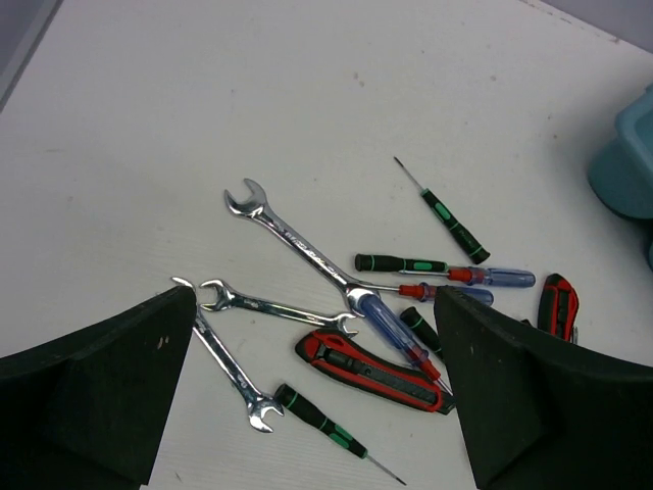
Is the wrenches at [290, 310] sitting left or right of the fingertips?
left
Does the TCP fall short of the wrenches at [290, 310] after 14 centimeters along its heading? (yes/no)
no
